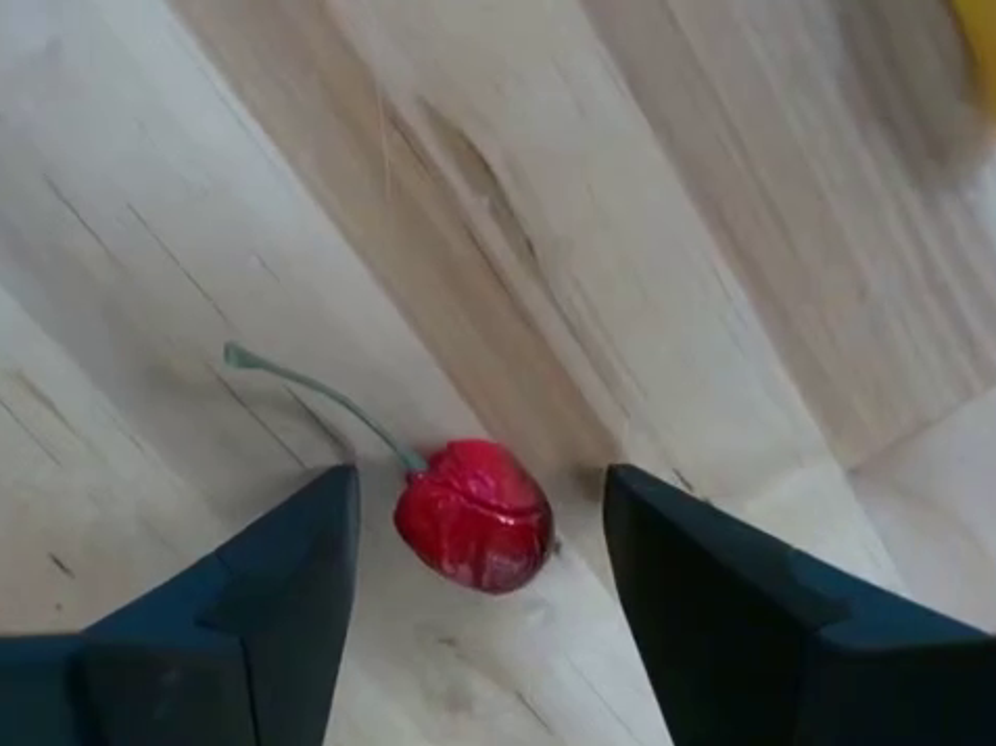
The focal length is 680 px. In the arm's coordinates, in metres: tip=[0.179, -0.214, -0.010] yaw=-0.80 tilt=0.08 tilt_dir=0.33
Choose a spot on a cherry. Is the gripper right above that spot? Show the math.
Cherry: pixel (472, 515)
Where the gripper would land: (490, 495)
Gap right in the image ≈ -0.004 m
Gap up in the image ≈ 0.001 m
Image right, in the arm's axes = (cos(yaw), sin(yaw)) = (cos(-0.80), sin(-0.80)) = (0.697, -0.717)
Image up, in the arm's axes = (-sin(yaw), cos(yaw)) = (0.717, 0.697)
Move = gap right × image right + gap up × image up = -0.004 × (0.697, -0.717) + 0.001 × (0.717, 0.697) = (-0.002, 0.004) m
Target = tip + move = (0.179, -0.214) + (-0.002, 0.004) = (0.177, -0.210) m
Distance to move = √((-0.002)² + 0.004²) = 0.004 m
Lined up (within 0.02 m)? 0.004 < 0.02, so yes
